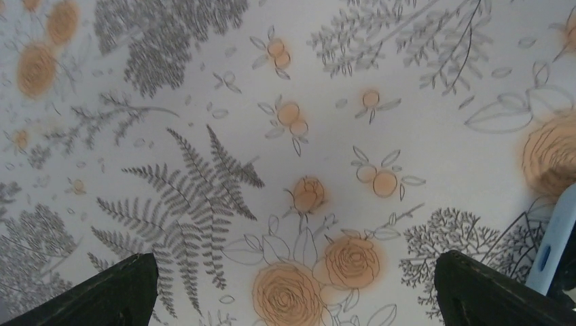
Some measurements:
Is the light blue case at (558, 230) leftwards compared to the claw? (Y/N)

N

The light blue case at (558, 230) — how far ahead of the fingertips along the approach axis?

2cm

